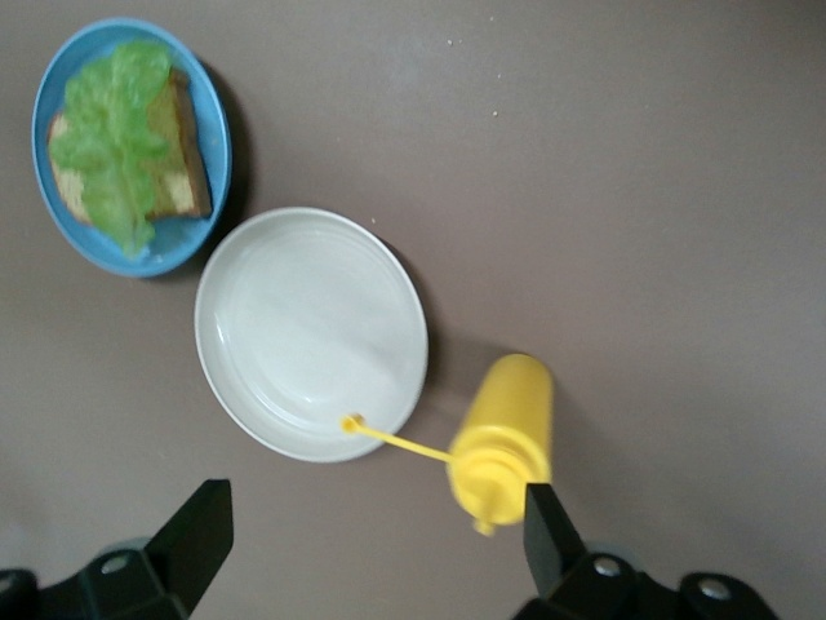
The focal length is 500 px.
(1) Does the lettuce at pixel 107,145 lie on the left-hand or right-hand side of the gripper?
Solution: left
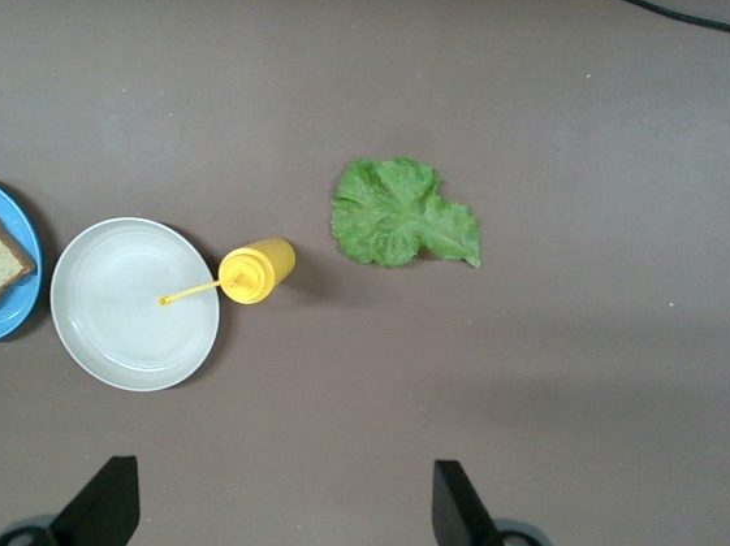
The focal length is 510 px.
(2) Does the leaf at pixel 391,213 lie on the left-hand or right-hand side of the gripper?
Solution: right
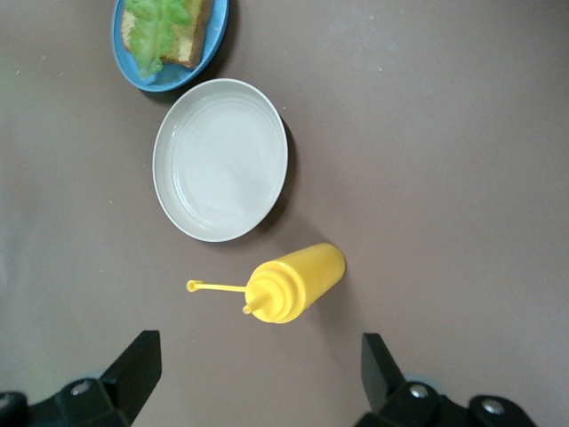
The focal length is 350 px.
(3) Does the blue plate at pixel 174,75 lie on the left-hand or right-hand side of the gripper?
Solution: left
